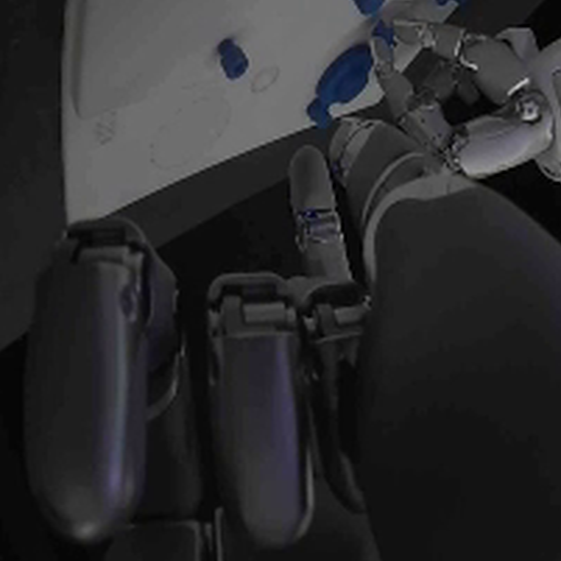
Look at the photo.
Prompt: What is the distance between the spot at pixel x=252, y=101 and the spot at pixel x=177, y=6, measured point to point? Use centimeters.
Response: 13.0 cm

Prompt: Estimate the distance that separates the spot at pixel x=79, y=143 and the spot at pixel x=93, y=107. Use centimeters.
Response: 4.0 cm

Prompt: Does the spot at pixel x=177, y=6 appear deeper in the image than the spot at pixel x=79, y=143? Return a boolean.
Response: false

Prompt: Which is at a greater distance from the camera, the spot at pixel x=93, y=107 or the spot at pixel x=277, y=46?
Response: the spot at pixel x=277, y=46

